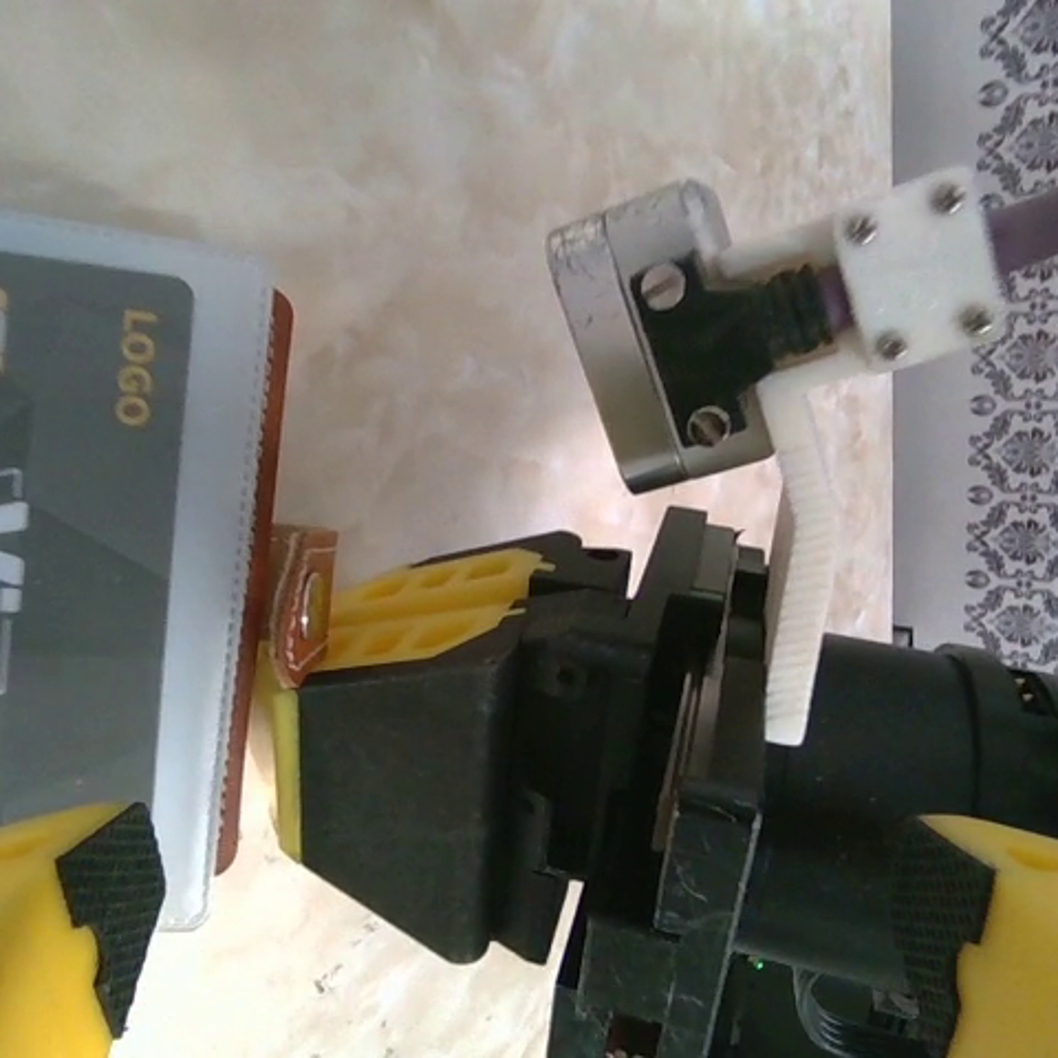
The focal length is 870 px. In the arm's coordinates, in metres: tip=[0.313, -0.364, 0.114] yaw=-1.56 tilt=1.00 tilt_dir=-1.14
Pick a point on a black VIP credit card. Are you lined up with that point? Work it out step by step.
Black VIP credit card: pixel (7, 408)
Spot straight below the gripper: (151, 725)
Error right in the picture: about -0.016 m
Error up in the picture: about 0.048 m
Picture right, in the arm's axes = (cos(yaw), sin(yaw)) = (cos(-1.56), sin(-1.56)) = (0.011, -1.000)
Picture up, in the arm's axes = (-sin(yaw), cos(yaw)) = (1.000, 0.011)
Move = error right * picture right + error up * picture up = -0.016 * (0.011, -1.000) + 0.048 * (1.000, 0.011) = (0.048, 0.017) m
Target = tip + move = (0.313, -0.364) + (0.048, 0.017) = (0.361, -0.347) m
Length of the move = sqrt(0.048^2 + 0.017^2) = 0.051 m
Lined up (within 0.02 m)? 0.051 >= 0.02, so no
